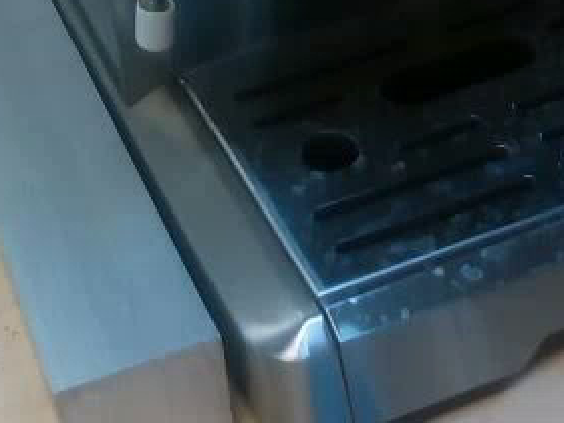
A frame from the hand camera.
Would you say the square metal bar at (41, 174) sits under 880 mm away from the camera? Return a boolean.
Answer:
True
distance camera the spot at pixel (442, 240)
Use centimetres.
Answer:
Approximately 36.6 cm.
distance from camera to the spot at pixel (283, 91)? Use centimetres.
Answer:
About 41.6 cm.
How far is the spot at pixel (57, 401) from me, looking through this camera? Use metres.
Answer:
The camera is 0.343 m from the spot at pixel (57, 401).
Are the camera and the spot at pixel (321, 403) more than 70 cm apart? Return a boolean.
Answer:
False
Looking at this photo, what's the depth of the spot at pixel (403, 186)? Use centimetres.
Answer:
38.1 cm from the camera.
